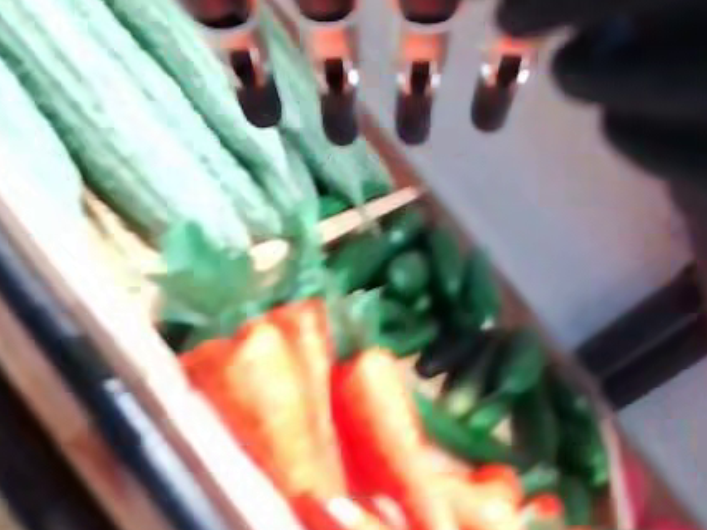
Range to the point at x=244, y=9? Approximately 10.5 cm.
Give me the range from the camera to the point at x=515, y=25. Approximately 7.2 cm.
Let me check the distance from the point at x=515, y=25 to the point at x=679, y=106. Approximately 3.5 cm.
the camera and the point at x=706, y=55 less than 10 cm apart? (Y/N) Y.
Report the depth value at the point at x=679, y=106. Approximately 8.2 cm.
